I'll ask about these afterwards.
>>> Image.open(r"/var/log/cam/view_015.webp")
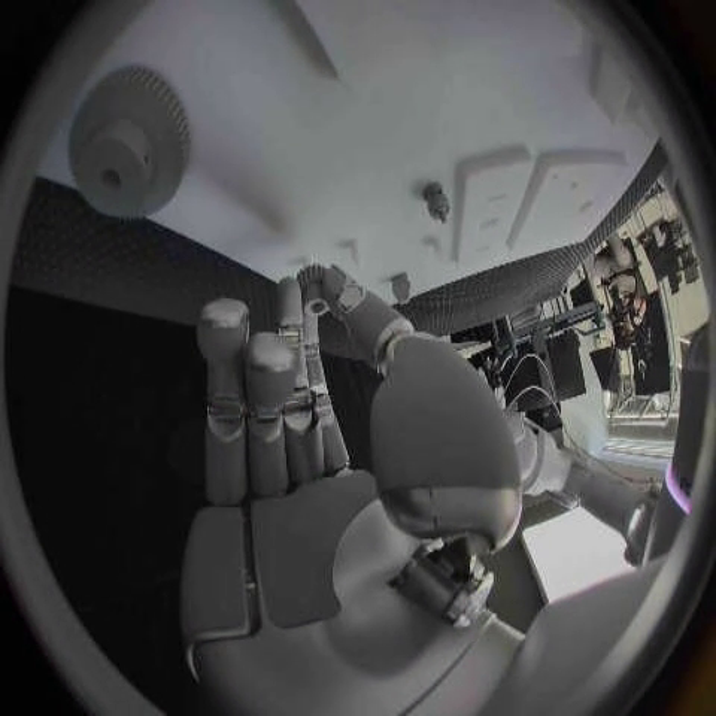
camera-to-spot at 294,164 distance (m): 0.081
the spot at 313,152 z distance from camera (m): 0.078
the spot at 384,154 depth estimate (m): 0.085
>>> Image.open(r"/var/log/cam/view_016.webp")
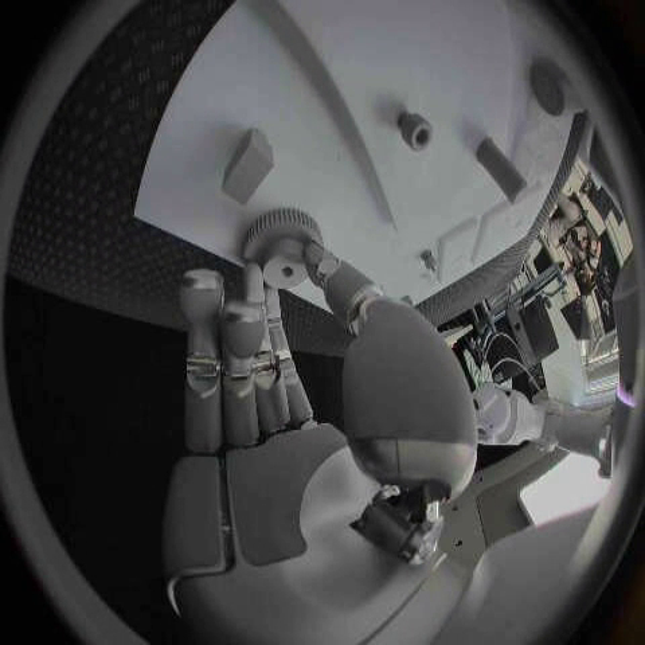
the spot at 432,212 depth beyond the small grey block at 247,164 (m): 0.064
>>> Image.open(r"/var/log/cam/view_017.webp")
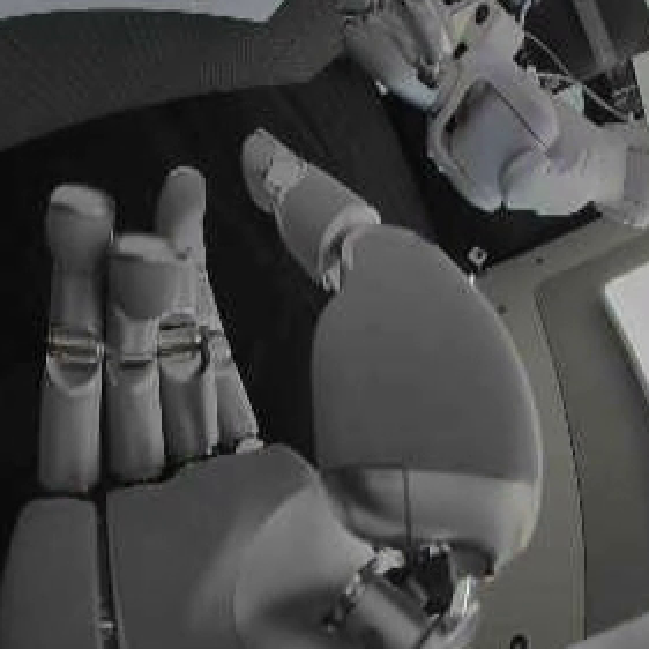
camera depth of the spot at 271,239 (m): 0.798
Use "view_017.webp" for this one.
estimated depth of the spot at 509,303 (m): 2.365
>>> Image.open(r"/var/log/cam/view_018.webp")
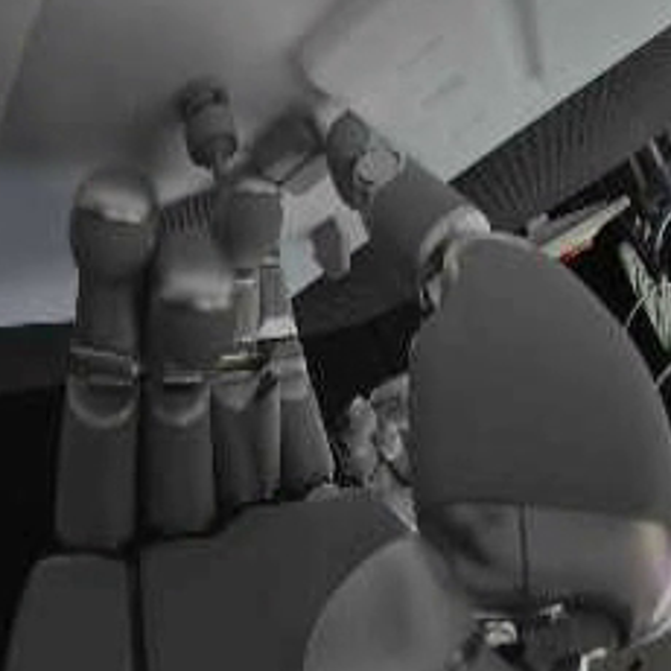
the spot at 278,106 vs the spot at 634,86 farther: spot at 634,86
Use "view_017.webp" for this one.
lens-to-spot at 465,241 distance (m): 3.068
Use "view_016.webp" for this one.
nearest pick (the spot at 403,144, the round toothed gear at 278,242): spot at 403,144
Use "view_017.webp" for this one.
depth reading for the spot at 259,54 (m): 0.391
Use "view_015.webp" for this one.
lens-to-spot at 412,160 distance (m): 0.089
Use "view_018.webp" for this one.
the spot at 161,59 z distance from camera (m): 0.078
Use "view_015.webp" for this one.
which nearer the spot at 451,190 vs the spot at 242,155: spot at 242,155
